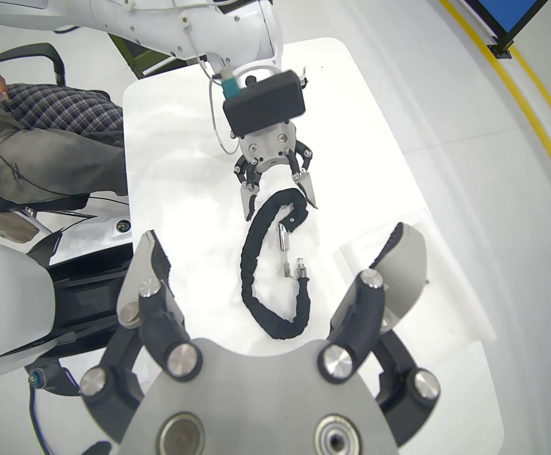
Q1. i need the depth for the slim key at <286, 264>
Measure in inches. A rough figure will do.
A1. around 15 inches

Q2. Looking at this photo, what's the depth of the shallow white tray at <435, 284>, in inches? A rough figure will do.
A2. around 14 inches

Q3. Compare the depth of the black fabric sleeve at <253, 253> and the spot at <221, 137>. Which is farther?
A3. the spot at <221, 137>

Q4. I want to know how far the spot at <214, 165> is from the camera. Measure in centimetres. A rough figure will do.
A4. around 45 centimetres

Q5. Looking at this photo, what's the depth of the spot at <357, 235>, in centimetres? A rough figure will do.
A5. around 40 centimetres

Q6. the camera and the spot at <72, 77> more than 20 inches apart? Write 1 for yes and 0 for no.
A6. 1

